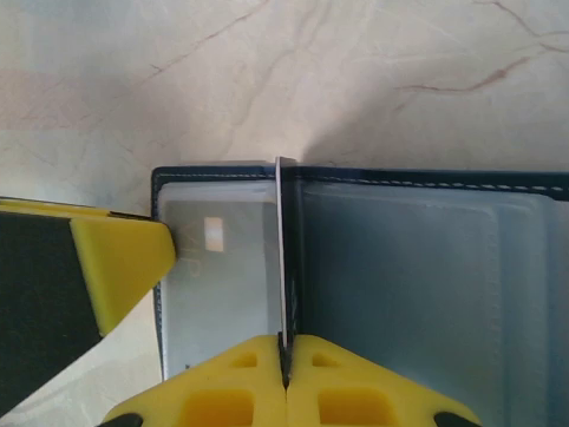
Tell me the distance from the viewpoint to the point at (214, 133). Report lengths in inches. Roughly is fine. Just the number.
6
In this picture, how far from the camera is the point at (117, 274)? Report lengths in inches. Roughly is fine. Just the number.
6
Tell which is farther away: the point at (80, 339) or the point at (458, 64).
point at (80, 339)
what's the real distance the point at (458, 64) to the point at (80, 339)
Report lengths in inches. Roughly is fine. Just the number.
5
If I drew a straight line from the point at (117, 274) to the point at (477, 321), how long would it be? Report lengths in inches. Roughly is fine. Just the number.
4
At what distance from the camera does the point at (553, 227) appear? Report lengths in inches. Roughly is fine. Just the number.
4
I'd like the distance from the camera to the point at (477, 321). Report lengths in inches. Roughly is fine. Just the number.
4
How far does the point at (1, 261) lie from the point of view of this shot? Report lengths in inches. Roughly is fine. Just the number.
5
